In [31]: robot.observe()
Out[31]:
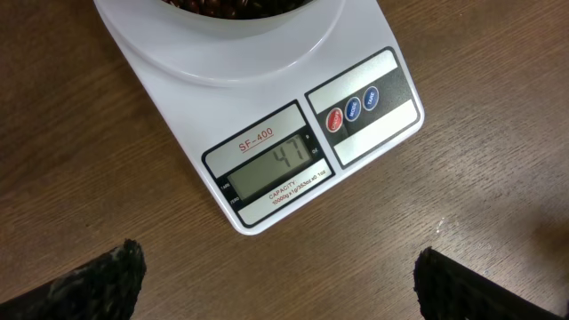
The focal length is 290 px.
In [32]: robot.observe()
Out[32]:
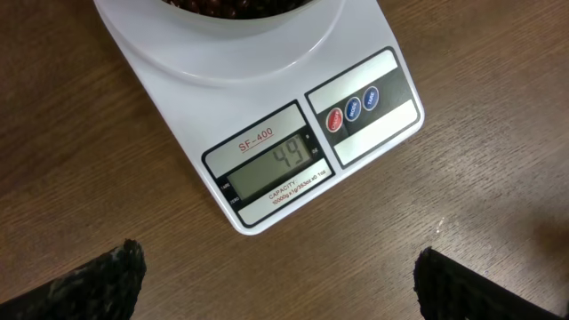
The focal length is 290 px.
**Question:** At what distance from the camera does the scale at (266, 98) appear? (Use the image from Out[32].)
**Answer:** The camera is 17.3 cm from the scale at (266, 98).

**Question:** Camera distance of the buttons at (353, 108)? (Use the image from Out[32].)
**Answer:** 18.7 cm.

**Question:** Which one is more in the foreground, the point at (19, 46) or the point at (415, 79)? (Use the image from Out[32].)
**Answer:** The closer one is the point at (19, 46).

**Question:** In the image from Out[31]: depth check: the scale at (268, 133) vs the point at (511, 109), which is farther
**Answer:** The point at (511, 109) lies farther out.

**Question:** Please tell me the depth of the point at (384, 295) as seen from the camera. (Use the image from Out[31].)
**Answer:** Somewhere near 21.7 cm.

